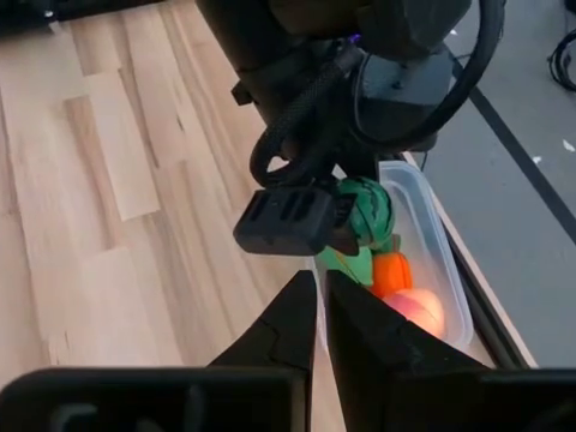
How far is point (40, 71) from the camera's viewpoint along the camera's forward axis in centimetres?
47.7

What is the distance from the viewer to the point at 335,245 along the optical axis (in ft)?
0.934

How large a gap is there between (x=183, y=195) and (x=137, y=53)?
0.717 ft

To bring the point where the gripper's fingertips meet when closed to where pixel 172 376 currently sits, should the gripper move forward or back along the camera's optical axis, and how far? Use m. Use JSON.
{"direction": "back", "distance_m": 0.074}

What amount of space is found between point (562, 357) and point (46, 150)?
150.8 cm

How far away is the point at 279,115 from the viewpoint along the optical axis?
226 mm

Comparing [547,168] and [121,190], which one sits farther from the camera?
[547,168]

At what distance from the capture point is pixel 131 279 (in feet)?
1.256

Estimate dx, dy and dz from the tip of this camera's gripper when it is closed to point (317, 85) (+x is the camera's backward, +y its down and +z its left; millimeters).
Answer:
(-102, -90, -6)

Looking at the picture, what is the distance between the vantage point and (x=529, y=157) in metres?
1.531

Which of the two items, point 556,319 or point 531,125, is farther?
point 531,125

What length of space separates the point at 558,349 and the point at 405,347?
5.000ft

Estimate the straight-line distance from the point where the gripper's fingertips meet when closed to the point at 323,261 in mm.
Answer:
264

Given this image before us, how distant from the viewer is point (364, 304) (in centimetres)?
8.3

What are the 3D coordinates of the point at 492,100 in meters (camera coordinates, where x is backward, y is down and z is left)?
(-1.634, -0.486, -0.860)

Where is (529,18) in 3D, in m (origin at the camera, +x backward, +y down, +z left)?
(-1.873, -0.952, -1.167)

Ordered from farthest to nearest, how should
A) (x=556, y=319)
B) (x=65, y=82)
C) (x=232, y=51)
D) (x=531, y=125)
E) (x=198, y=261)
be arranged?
(x=531, y=125) → (x=556, y=319) → (x=65, y=82) → (x=198, y=261) → (x=232, y=51)

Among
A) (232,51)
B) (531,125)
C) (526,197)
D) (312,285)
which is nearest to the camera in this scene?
(312,285)

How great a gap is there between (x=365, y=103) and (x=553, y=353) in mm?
1408

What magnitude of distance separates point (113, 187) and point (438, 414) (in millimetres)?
432

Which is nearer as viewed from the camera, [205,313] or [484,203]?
[205,313]

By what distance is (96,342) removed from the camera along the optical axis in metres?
0.356

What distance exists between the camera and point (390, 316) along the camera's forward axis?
0.255 feet

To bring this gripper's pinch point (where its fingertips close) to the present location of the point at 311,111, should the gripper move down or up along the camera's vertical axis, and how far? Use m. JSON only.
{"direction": "up", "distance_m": 0.079}

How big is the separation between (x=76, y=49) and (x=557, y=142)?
68.77 inches

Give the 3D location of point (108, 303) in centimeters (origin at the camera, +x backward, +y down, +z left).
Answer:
(-37.1, 8.3, 17.2)

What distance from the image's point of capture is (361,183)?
29.6 centimetres
